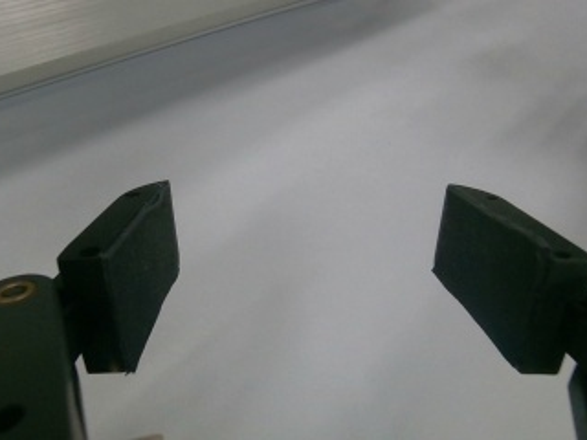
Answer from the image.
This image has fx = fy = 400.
how far between pixel (576, 180) and pixel (560, 285)
A. 1551 mm
B. 454 mm
C. 246 mm
D. 839 mm
Answer: C
whats closer to the camera pixel (136, 76) or pixel (37, 182)
A. pixel (136, 76)
B. pixel (37, 182)
Answer: B
Please verify whether the lens is less than 80 mm from pixel (501, 420).
A. Yes
B. No
Answer: B
Which lies at the greater depth: pixel (127, 407) or pixel (417, 263)?
A. pixel (417, 263)
B. pixel (127, 407)
Answer: A
Determine the distance from pixel (417, 263) to pixel (37, 182).
A. 185 mm
B. 276 mm
C. 411 mm
Answer: A
Does pixel (576, 180) lie farther from the camera than pixel (560, 285)?
A. Yes
B. No
Answer: A
Calculate the distance from pixel (501, 420) to pixel (127, 407).
A. 93 mm
B. 155 mm
C. 258 mm
Answer: B
